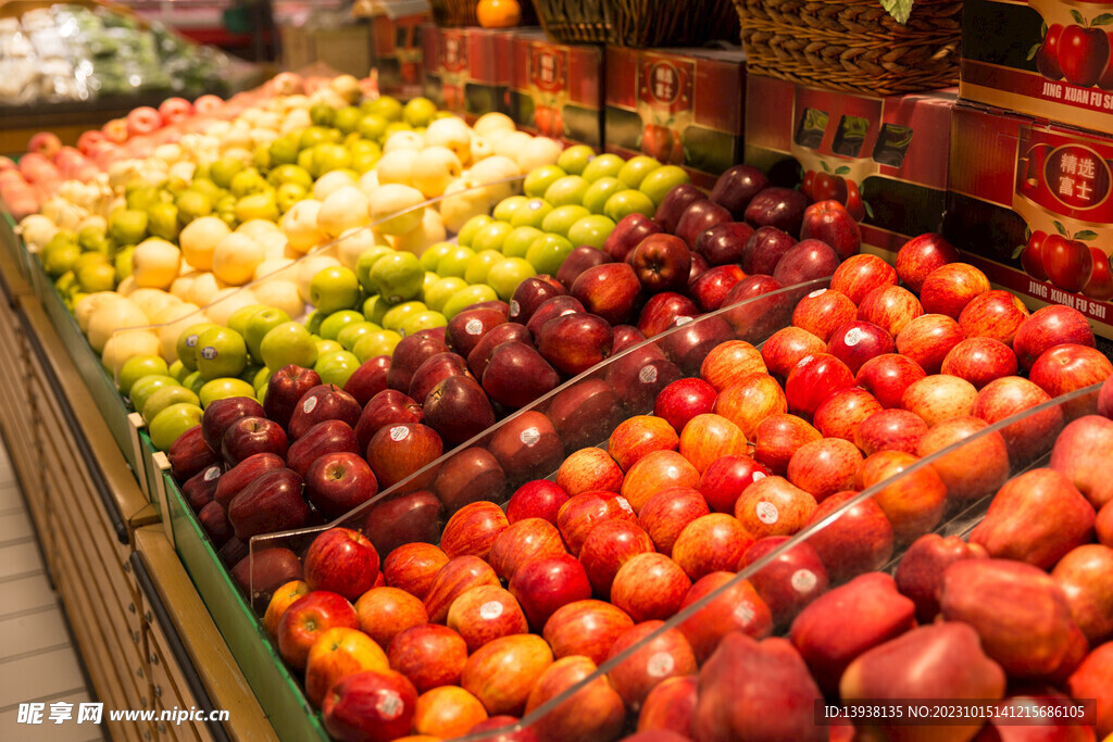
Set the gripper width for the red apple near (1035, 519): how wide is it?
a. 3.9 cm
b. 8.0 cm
b
